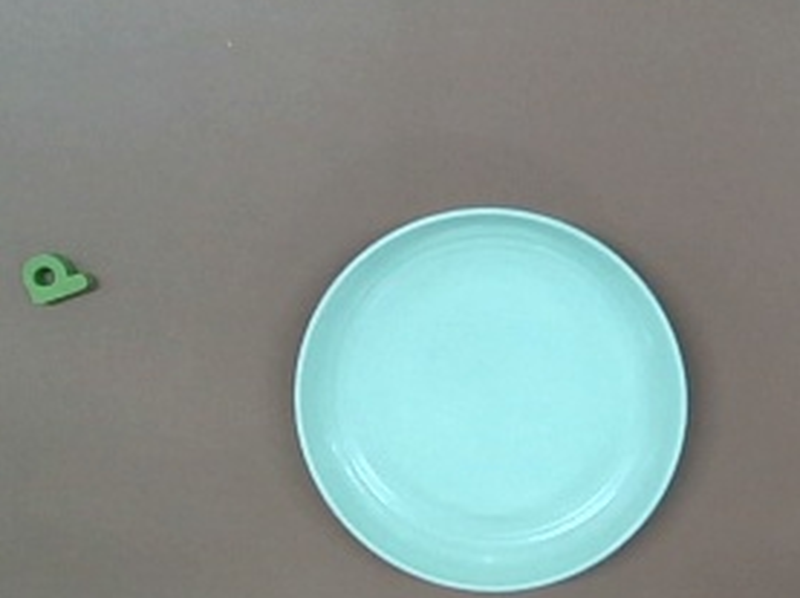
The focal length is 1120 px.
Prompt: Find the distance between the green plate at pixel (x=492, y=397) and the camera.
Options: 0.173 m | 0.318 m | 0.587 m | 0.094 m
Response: 0.587 m

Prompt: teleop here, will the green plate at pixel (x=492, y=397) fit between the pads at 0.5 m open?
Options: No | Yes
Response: Yes

